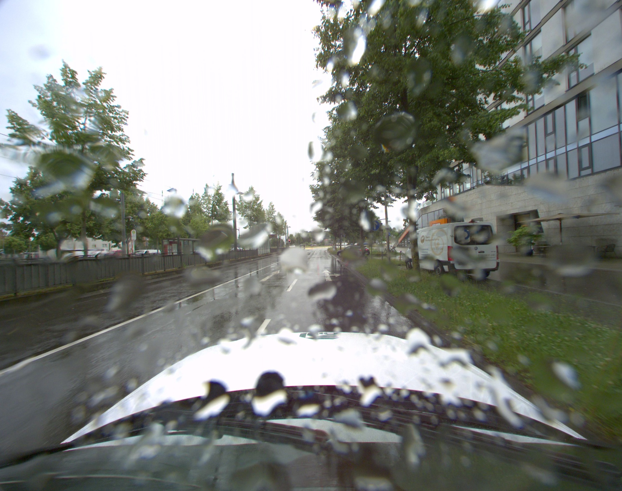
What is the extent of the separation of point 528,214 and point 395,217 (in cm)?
1704

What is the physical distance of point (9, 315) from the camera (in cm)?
546

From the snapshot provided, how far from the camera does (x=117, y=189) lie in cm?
878

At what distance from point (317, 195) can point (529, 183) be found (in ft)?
54.2

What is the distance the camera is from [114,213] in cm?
3680

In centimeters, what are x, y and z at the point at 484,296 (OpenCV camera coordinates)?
(395, 120, 544)

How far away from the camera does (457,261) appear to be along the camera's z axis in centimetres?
904

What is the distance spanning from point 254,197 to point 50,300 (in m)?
22.7

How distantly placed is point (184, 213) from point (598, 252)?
2594 inches

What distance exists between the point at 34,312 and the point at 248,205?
73.3ft

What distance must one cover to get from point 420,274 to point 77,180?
12.0m

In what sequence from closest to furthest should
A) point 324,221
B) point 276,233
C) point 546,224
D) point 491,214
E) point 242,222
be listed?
1. point 546,224
2. point 491,214
3. point 242,222
4. point 324,221
5. point 276,233

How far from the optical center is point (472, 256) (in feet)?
29.5

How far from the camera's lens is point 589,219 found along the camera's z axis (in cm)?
1402

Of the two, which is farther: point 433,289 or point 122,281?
point 122,281

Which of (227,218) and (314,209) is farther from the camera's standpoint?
(314,209)

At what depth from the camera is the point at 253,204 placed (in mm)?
27952

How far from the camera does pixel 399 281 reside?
7.70 meters

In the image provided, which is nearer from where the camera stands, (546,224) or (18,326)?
(18,326)

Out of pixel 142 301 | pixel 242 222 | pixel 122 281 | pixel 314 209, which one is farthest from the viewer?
pixel 314 209

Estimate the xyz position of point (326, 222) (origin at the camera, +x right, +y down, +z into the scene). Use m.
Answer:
(1.85, -3.63, 39.86)

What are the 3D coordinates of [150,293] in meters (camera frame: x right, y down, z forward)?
(-7.48, 2.23, 10.55)

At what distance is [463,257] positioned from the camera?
9019mm
